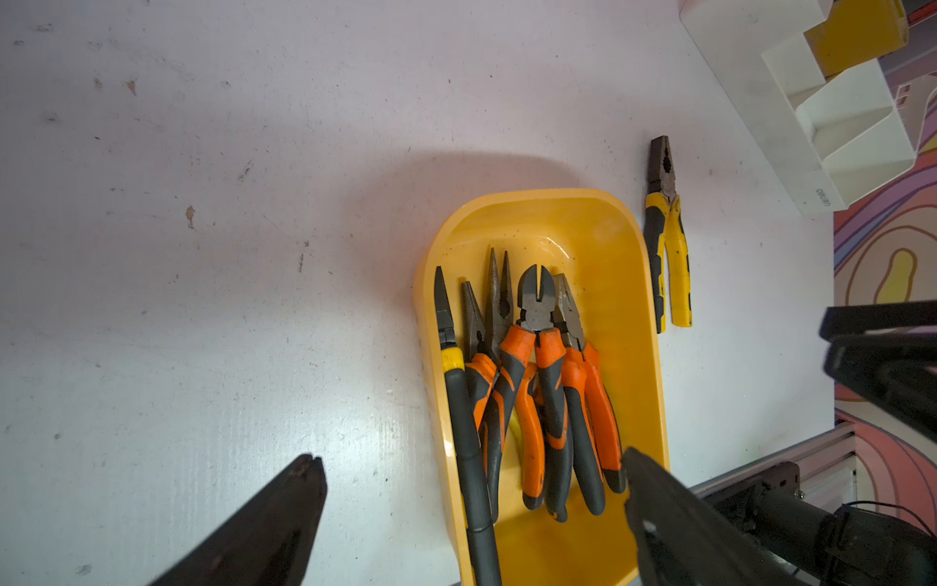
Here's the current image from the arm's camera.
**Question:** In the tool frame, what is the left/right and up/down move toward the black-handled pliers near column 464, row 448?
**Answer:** Shift 0.1 in left and 2.8 in down.

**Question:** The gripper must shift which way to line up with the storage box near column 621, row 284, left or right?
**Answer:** The answer is right.

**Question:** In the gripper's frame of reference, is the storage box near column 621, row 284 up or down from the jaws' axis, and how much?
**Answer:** The gripper should go 0.8 in down.

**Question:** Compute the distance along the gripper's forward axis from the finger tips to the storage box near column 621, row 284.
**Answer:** Roughly 6.3 in ahead of the tips.

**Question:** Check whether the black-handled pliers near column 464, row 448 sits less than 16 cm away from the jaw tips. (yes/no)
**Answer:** Yes.

